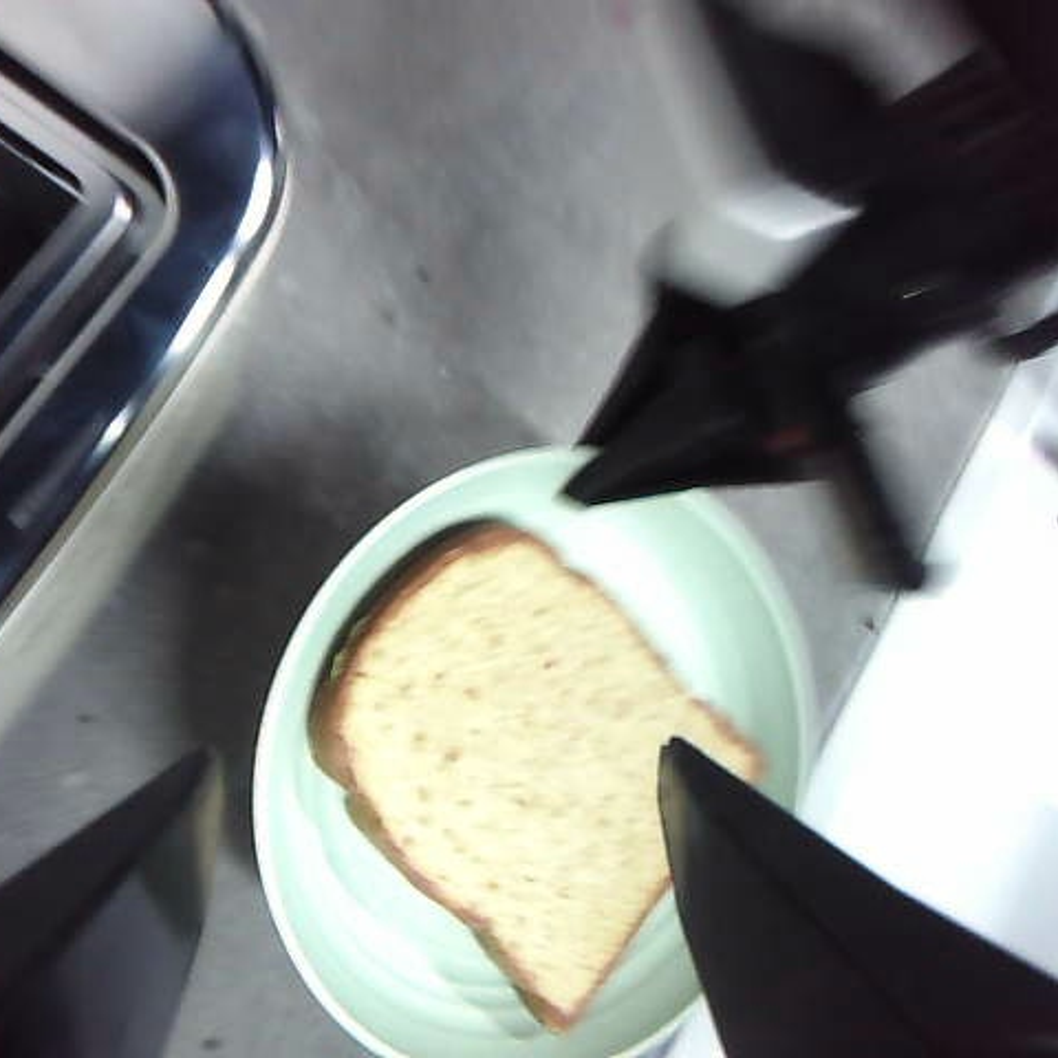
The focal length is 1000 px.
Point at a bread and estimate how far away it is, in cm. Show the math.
Location: (494, 717)
Edge pixels: (375, 603), (658, 896)
Span in pixels = sqrt((658 - 375)^2 + (896 - 603)^2) = 407 px
True span: about 12.7 cm
Depth = focal length * true span / span in pixels = 1000 * 12.7 / 407 = 31.2 cm
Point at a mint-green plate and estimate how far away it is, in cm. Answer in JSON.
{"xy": [391, 964], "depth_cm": 31.8}
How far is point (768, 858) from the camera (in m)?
0.09
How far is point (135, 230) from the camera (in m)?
0.20
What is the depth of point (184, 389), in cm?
21.2
